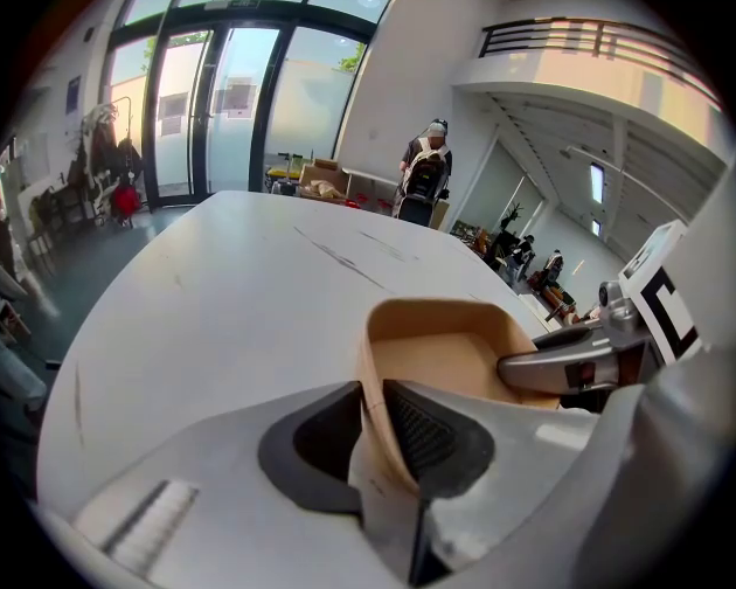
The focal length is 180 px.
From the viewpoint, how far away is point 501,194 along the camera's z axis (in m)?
2.808

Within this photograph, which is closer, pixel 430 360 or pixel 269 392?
pixel 269 392

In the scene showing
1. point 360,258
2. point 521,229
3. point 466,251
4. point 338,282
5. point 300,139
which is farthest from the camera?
point 521,229

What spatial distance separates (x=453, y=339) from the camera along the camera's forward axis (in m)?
0.158

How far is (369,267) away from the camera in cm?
23.8

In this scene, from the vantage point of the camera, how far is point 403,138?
68.28 inches

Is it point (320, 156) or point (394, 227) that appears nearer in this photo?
point (394, 227)

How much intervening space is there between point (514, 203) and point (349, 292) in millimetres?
4845

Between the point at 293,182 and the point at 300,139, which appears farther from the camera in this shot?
the point at 300,139

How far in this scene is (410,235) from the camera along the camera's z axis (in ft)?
1.273

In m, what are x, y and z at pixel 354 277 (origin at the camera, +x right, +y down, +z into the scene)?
(-0.016, -0.020, 0.211)

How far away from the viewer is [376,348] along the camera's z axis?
139 millimetres

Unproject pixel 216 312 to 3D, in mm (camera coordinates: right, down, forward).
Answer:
(-127, 15, 122)

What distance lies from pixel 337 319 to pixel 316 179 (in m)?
1.914

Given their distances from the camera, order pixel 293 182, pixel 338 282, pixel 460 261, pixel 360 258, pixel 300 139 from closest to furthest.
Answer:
1. pixel 338 282
2. pixel 360 258
3. pixel 460 261
4. pixel 293 182
5. pixel 300 139

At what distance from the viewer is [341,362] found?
0.428ft

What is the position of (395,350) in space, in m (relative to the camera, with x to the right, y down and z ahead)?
(0.023, 0.046, 0.142)

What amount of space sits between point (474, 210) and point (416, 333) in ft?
12.556

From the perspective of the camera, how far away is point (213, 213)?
228 millimetres

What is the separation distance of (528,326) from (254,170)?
2751 mm

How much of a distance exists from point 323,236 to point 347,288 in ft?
0.386

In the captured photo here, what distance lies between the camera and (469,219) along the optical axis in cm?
304.0

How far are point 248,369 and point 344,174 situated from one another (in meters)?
2.065
